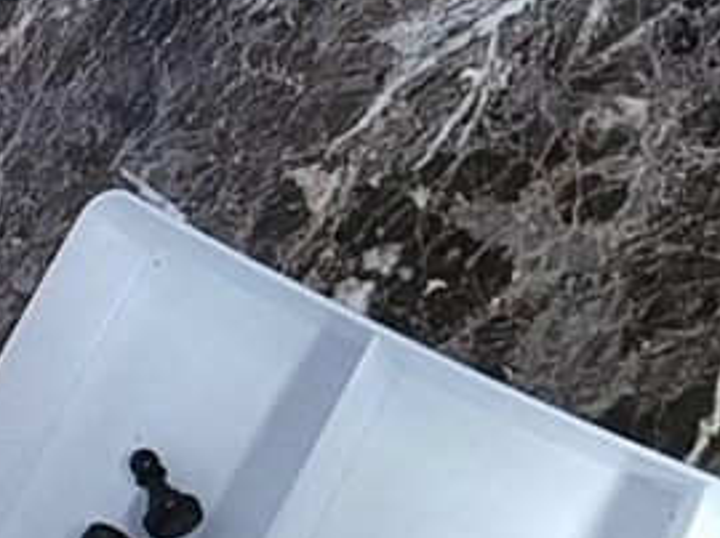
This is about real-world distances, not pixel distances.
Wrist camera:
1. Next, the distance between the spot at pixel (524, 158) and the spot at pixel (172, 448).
12.3 cm
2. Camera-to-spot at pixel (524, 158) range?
24.5 cm
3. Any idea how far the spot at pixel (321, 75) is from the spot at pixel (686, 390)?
13.6 cm
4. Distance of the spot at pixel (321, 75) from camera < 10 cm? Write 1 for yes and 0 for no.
0
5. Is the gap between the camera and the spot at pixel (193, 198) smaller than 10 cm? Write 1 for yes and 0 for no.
0
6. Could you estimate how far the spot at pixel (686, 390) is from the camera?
21.9 cm
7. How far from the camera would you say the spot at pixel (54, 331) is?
23.0 cm
